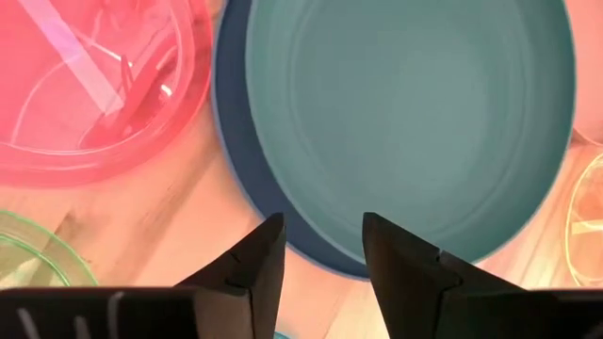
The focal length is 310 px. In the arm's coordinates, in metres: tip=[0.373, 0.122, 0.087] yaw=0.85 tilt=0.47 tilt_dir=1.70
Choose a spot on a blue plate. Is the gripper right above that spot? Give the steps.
Blue plate: at (250, 168)
Going straight down, the gripper lands at: (294, 208)
Gap right in the picture ≈ -0.017 m
Gap up in the picture ≈ 0.020 m
Picture right, in the arm's axes = (cos(yaw), sin(yaw)) = (cos(0.85), sin(0.85)) = (0.660, 0.751)
Picture up, in the arm's axes = (-sin(yaw), cos(yaw)) = (-0.751, 0.660)
Move = gap right * picture right + gap up * picture up = -0.017 * (0.660, 0.751) + 0.020 * (-0.751, 0.660) = (-0.026, 0.000) m
New position = tip + move = (0.373, 0.122) + (-0.026, 0.000) = (0.347, 0.122) m
Distance to move = sqrt((-0.026)^2 + 0.000^2) = 0.026 m
Lined up (within 0.02 m)? 0.026 >= 0.02, so no
